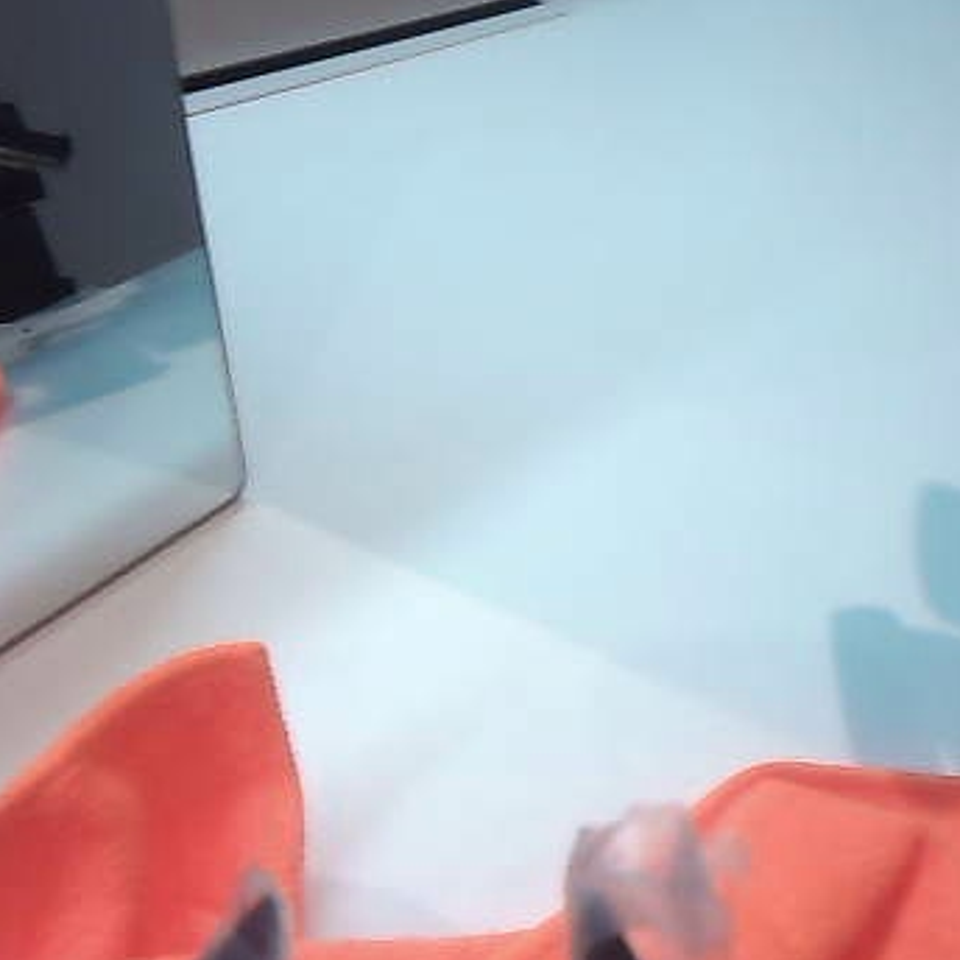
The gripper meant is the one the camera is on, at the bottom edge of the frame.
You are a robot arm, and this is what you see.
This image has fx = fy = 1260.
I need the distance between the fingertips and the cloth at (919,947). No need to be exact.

That's about 0.24 m.

